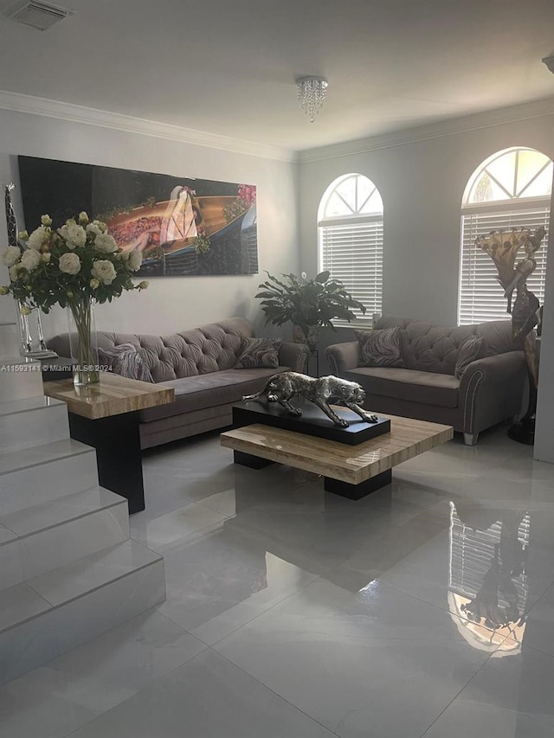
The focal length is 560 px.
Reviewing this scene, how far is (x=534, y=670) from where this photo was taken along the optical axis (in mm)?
1879

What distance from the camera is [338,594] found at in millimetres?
2336

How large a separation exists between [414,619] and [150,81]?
360 centimetres

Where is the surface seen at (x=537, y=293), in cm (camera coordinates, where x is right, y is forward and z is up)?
(221, 471, 64)

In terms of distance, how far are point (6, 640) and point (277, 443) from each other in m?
1.76

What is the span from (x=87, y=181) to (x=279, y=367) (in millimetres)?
2259

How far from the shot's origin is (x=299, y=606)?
226 cm

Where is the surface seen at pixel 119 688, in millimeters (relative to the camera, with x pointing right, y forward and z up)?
(-518, 1835, -1054)

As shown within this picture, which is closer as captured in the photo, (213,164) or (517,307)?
(517,307)

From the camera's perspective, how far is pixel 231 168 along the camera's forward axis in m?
5.62

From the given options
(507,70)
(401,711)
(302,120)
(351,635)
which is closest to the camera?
(401,711)

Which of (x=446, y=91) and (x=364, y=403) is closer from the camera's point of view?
(x=446, y=91)

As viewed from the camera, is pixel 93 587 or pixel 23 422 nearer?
pixel 93 587

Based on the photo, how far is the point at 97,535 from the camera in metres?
2.41

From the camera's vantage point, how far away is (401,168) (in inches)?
213

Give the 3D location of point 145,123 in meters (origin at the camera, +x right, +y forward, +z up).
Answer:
(-1.13, 4.78, 2.11)

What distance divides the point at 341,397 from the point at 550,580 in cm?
146

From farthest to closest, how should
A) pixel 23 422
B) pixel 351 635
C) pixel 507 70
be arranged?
1. pixel 507 70
2. pixel 23 422
3. pixel 351 635

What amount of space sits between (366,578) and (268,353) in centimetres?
294

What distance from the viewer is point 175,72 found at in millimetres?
3568

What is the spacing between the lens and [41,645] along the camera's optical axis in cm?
196

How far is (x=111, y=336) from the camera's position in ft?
14.7

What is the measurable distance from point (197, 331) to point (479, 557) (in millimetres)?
3413
